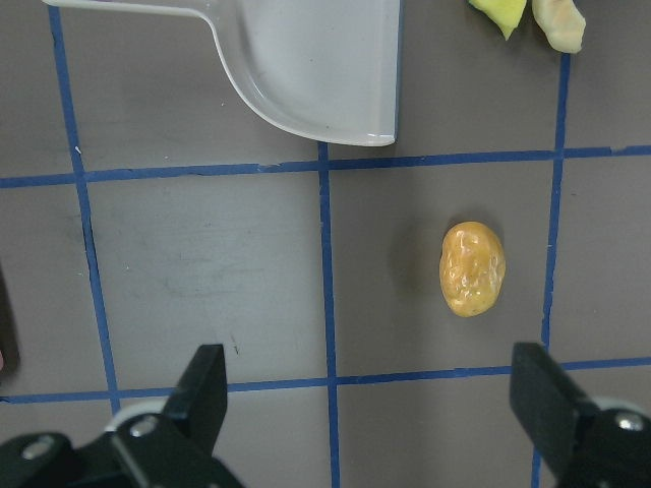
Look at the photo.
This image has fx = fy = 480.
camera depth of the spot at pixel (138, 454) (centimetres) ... 8.7
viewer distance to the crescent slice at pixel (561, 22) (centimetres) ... 43.4
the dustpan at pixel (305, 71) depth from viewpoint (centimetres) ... 45.1
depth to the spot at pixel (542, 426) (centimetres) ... 12.2
